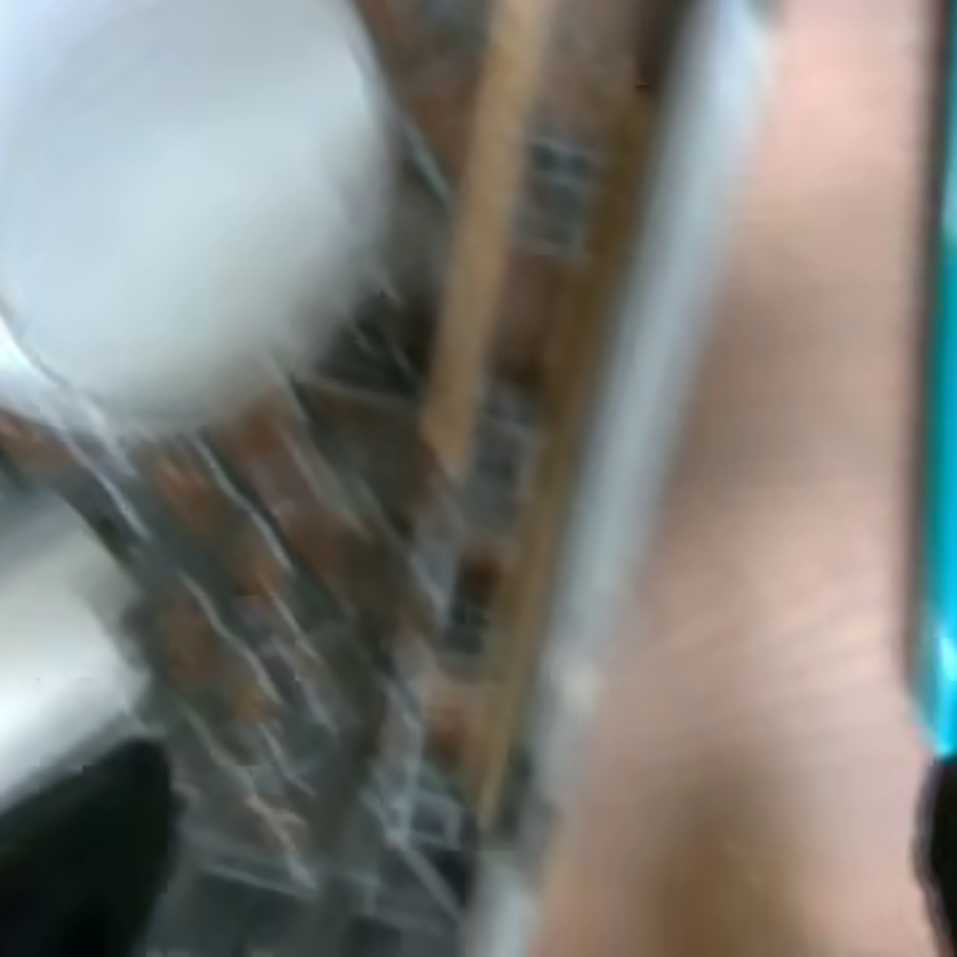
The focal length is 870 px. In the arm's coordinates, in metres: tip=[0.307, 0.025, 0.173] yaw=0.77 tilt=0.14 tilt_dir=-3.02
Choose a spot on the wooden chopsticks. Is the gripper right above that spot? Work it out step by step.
Wooden chopsticks: at (469, 330)
Going straight down, the gripper lands at: (619, 385)
Offset right in the picture ≈ -0.045 m
Offset up in the picture ≈ 0.014 m
Picture right, in the arm's axes = (cos(yaw), sin(yaw)) = (cos(0.77), sin(0.77)) = (0.718, 0.696)
Picture up, in the arm's axes = (-sin(yaw), cos(yaw)) = (-0.696, 0.718)
Move = offset right * picture right + offset up * picture up = -0.045 * (0.718, 0.696) + 0.014 * (-0.696, 0.718) = (-0.042, -0.021) m
Goal = tip + move = (0.307, 0.025) + (-0.042, -0.021) = (0.265, 0.004) m
Distance to move = sqrt((-0.042)^2 + (-0.021)^2) = 0.047 m
Lined up (within 0.02 m)? 0.047 >= 0.02, so no
